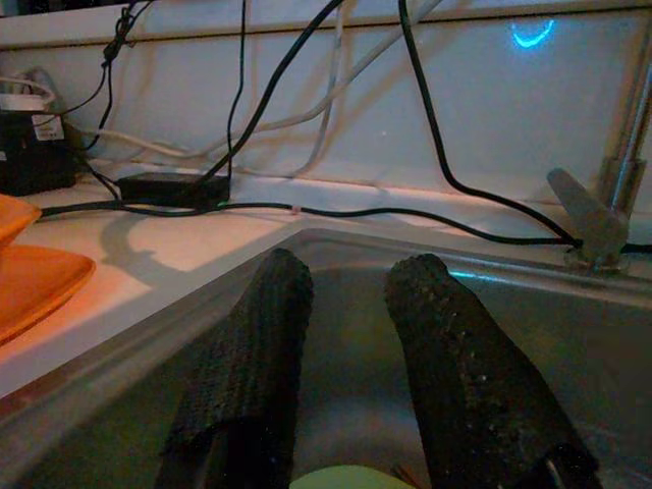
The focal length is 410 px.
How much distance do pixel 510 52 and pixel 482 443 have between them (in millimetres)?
370

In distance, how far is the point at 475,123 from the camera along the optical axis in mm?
373

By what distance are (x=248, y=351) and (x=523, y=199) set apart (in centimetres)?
37.0

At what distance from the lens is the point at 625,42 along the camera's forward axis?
31.2cm

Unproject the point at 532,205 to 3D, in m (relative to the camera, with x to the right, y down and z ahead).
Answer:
(0.190, -0.033, 0.372)

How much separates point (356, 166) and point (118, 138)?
0.360 m

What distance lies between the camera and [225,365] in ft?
0.212

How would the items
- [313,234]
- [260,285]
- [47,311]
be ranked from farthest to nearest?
1. [313,234]
2. [47,311]
3. [260,285]

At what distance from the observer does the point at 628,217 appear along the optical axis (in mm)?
314

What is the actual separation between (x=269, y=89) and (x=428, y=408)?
0.356 metres

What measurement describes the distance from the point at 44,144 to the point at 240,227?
1.157ft

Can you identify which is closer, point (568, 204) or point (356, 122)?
point (568, 204)

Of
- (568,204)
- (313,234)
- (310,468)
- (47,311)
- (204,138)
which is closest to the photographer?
(47,311)

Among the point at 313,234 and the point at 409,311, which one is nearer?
the point at 409,311

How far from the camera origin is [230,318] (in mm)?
77

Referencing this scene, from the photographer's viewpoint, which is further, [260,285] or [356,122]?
[356,122]

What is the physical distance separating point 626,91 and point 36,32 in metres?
0.730

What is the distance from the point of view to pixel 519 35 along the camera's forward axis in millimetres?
340

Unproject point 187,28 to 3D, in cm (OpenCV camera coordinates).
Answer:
(-15.7, -24.4, 46.5)

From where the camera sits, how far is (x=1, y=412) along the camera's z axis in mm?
181

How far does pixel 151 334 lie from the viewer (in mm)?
243

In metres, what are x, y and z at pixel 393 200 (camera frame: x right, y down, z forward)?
(0.073, -0.043, 0.432)

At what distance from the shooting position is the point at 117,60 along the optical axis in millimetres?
541
